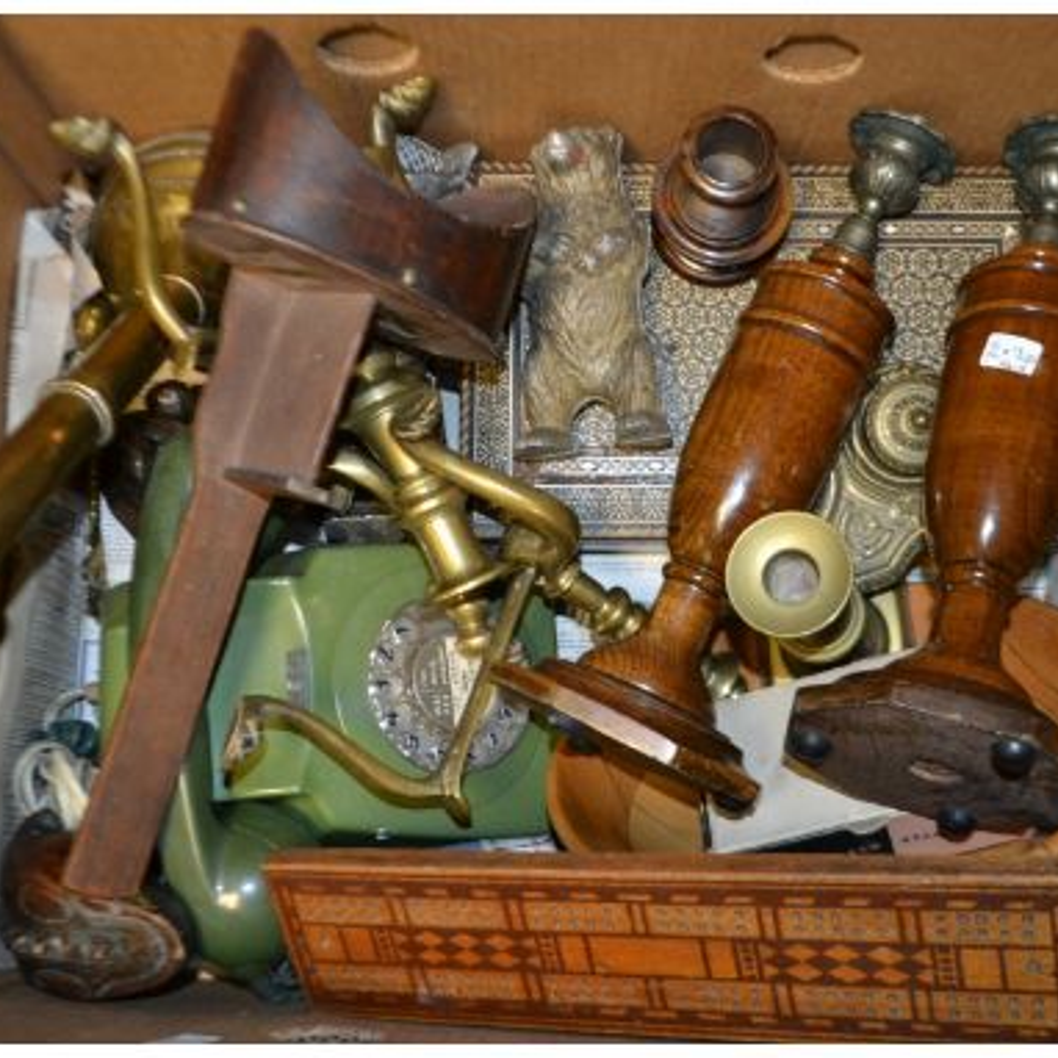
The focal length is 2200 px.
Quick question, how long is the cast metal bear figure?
Approx. 16 cm.
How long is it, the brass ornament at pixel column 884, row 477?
Approx. 12 cm.
